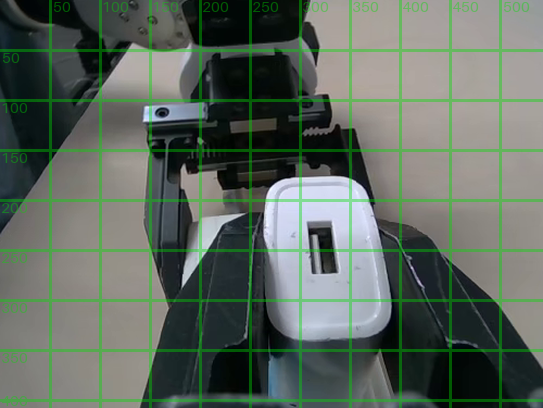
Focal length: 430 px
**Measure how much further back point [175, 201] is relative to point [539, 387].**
9.2 centimetres

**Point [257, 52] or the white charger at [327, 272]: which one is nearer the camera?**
the white charger at [327, 272]

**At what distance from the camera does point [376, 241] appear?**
8.3 centimetres

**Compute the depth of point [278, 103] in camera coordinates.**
15.8 centimetres

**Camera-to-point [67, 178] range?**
25.4 centimetres

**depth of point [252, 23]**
14.0 centimetres

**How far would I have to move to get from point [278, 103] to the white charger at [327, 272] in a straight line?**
9.2 centimetres

